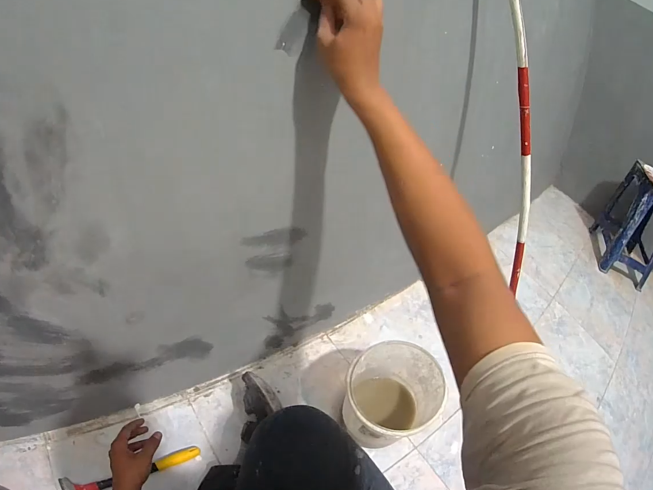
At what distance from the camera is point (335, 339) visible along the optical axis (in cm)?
92.0

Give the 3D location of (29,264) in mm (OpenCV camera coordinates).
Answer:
(-389, 35, 347)

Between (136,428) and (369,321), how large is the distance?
65.7 cm

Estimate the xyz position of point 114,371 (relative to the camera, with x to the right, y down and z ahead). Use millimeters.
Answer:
(-402, 264, 573)

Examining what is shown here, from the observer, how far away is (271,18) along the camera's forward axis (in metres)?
0.36

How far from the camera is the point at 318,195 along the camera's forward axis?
601 millimetres

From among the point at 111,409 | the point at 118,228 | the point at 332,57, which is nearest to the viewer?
the point at 332,57

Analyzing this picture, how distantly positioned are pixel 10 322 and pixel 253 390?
1.580 ft

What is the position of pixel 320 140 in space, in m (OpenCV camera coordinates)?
(-0.006, -0.159, 0.526)

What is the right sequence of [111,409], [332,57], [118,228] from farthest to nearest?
[111,409] > [118,228] > [332,57]

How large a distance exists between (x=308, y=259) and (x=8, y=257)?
526 millimetres

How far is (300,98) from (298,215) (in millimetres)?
205

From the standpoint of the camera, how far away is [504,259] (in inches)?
49.21

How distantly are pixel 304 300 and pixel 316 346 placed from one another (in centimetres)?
18.2

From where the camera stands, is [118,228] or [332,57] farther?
[118,228]

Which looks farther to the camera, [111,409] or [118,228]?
[111,409]

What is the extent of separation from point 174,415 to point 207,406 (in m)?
0.08

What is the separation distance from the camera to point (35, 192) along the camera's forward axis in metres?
0.31

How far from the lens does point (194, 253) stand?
51.3 cm

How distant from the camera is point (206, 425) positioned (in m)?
0.70

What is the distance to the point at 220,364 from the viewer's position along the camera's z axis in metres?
0.77

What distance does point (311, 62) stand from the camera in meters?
0.43
